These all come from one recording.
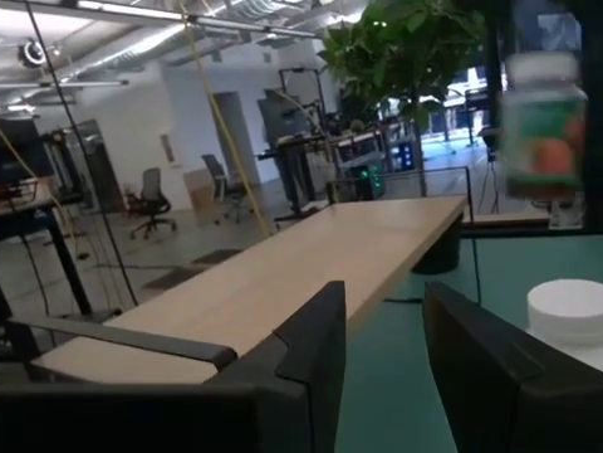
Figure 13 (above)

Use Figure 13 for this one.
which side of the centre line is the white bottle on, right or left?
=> Right.
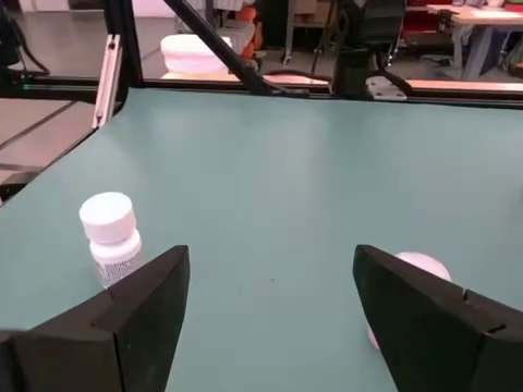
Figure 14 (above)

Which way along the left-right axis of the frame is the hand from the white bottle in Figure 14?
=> Right.
